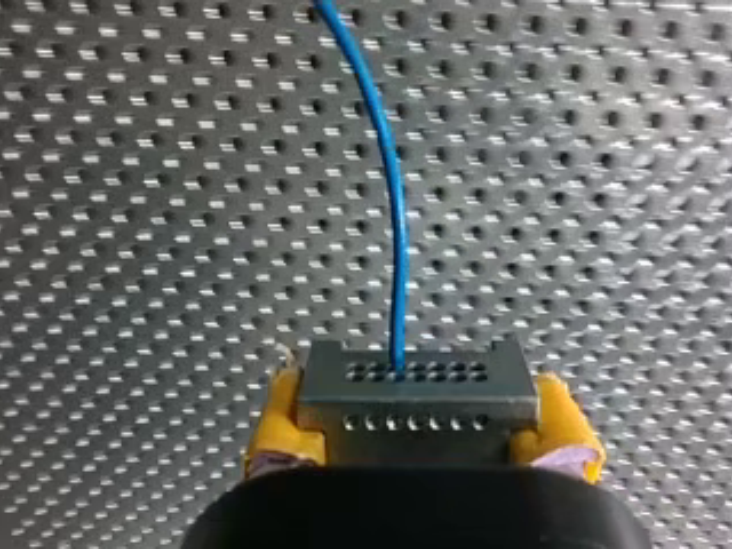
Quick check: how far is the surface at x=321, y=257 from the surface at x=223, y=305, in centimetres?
6.2 cm.
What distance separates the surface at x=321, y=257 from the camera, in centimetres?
37.1 cm.
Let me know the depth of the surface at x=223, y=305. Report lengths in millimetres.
384 mm.
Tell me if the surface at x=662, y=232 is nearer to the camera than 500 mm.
Yes.
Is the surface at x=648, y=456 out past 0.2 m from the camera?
Yes.
